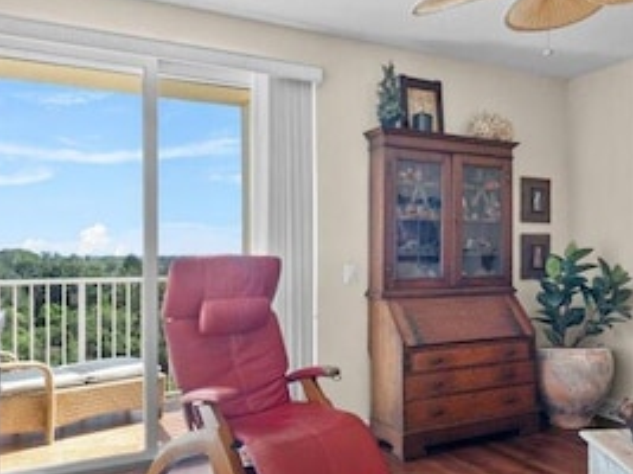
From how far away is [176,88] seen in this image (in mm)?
4043

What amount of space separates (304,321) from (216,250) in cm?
72

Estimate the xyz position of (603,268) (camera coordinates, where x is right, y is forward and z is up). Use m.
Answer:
(2.01, 3.93, -0.22)

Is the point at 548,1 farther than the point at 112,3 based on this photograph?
No

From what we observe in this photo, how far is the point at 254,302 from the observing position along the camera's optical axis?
308 centimetres

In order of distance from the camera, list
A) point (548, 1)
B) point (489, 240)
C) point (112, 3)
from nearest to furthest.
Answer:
point (548, 1), point (112, 3), point (489, 240)

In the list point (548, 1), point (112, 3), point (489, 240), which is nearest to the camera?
point (548, 1)

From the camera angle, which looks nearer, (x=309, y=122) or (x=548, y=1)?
(x=548, y=1)

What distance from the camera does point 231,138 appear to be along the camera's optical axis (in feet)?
13.4

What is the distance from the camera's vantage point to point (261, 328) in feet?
10.3

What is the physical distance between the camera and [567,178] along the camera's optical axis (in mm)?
4472

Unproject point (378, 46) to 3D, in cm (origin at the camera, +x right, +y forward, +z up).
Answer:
(43, 397, 124)

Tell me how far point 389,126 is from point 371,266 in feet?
2.95

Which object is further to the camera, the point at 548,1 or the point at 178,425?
the point at 178,425

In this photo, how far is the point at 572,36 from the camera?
3565mm

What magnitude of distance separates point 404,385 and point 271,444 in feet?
3.88

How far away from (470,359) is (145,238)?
2000mm

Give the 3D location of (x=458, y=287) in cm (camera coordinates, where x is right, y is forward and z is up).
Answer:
(96, 388, -34)

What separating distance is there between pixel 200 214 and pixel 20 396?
4.57ft

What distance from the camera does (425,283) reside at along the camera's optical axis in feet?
12.5

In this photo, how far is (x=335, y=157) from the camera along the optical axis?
3.88m

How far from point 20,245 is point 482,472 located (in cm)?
278

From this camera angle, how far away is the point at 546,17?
7.19 feet
